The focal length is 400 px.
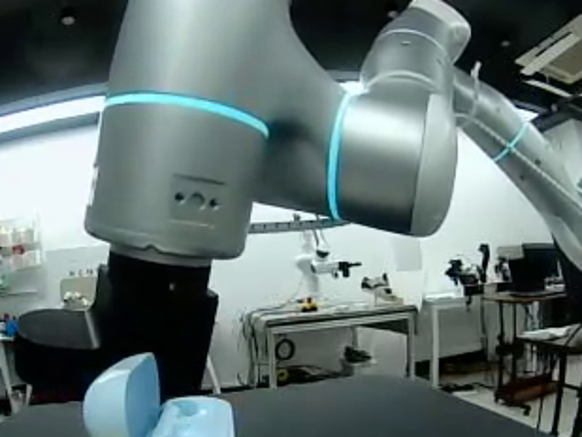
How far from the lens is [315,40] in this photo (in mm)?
3245

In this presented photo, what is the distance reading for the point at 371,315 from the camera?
2314mm

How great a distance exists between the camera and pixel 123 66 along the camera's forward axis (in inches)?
7.43

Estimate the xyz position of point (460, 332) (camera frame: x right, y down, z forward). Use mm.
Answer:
(1641, 965, 3412)

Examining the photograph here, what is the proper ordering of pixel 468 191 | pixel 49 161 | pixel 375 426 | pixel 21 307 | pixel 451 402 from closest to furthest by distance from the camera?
pixel 375 426 → pixel 451 402 → pixel 21 307 → pixel 49 161 → pixel 468 191

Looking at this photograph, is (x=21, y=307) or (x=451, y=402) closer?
(x=451, y=402)

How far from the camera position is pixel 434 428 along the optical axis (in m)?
0.41

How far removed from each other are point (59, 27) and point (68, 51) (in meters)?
0.24

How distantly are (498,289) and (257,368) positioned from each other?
6.483 ft

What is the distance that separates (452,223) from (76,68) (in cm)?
351.4

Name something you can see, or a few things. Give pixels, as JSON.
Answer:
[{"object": "lid", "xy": [121, 400]}]

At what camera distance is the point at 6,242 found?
8.771ft

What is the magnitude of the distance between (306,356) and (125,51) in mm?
3000

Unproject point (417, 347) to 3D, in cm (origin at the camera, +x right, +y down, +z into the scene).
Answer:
(108.3, 99.9, 306.8)

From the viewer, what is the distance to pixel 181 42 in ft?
0.59

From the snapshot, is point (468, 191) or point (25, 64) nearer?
point (25, 64)

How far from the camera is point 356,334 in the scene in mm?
3120

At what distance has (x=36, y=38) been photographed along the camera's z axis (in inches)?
102.22
